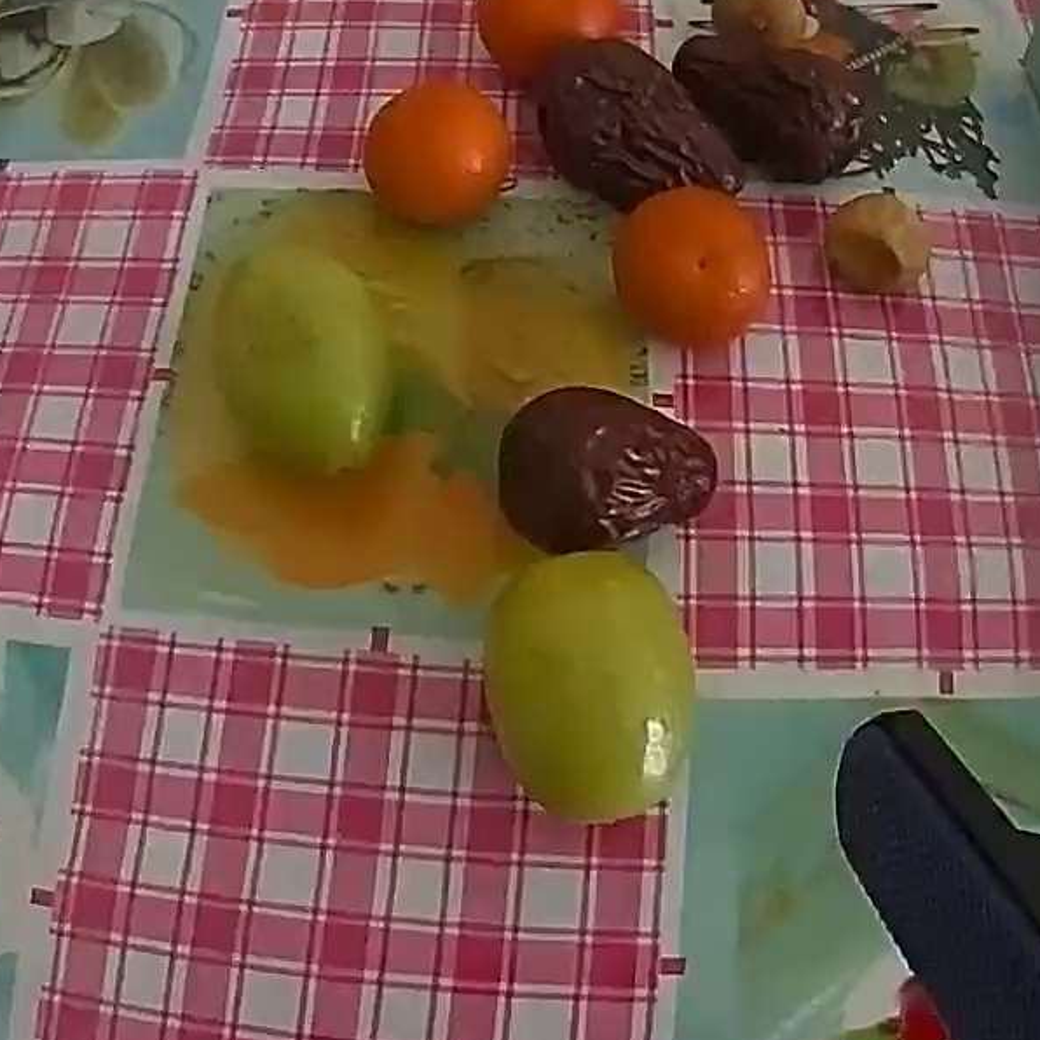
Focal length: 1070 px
the green fruit at pixel <583, 651> depth value: 181 mm
the green fruit at pixel <583, 651> width estimate: 38 mm
